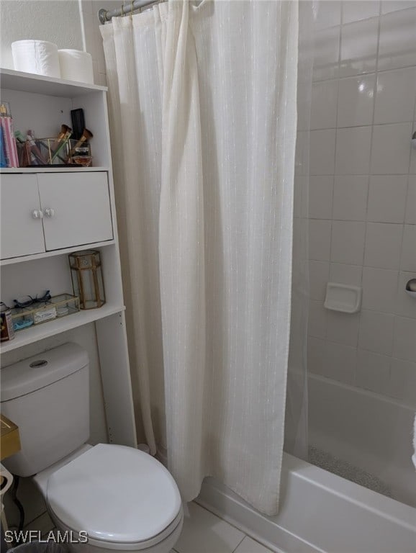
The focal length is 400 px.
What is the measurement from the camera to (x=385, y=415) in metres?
1.88

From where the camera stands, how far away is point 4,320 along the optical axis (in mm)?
1273

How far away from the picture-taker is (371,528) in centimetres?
128

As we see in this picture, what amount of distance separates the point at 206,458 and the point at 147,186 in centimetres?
114

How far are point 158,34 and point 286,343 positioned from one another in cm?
112

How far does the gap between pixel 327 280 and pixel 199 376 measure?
86cm

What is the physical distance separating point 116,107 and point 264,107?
0.67 metres

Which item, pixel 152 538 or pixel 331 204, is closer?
pixel 152 538

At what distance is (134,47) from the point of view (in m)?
1.44

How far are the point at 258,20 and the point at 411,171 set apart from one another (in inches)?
36.0

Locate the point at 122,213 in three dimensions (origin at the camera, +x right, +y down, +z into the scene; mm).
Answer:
(-359, -265, 1667)

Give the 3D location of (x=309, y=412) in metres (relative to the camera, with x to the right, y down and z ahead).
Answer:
(0.53, 0.71, 2.07)

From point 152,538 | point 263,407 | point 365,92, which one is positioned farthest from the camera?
point 365,92

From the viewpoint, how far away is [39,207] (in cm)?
126

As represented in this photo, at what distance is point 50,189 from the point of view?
50.5 inches

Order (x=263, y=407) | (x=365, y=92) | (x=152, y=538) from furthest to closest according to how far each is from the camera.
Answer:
(x=365, y=92) > (x=263, y=407) > (x=152, y=538)

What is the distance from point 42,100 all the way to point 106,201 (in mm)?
421

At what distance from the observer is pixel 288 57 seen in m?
1.11

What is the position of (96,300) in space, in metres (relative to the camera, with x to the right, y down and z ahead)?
(-0.45, 0.10, 1.60)

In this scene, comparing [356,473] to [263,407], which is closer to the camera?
[263,407]

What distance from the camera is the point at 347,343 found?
197 cm

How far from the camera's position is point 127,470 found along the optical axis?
138 cm

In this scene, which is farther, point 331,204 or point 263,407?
point 331,204
